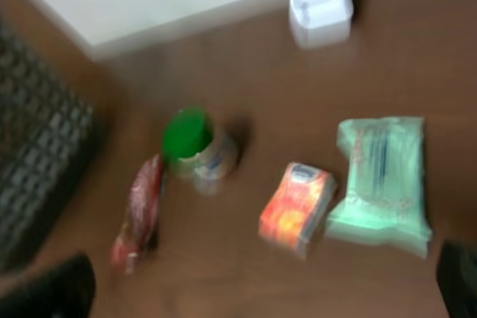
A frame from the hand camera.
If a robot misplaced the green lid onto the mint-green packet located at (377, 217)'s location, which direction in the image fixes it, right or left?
left

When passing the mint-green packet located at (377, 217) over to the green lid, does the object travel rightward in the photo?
no

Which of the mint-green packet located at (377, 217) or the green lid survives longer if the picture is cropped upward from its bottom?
the green lid

